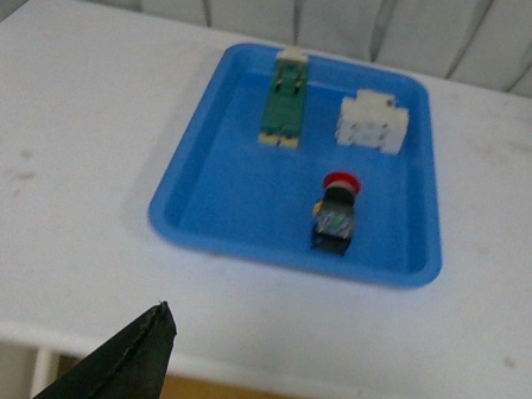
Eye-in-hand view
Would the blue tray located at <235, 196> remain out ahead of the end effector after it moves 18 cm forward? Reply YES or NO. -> YES
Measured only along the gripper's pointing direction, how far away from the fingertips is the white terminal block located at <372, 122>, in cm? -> 41.6 cm
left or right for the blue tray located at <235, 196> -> left
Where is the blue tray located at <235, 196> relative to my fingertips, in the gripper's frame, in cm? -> left 8.6 cm, down 15.1 cm, forward 33.1 cm
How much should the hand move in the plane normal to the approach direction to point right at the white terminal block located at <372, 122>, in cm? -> right 5.3 cm, down 10.6 cm
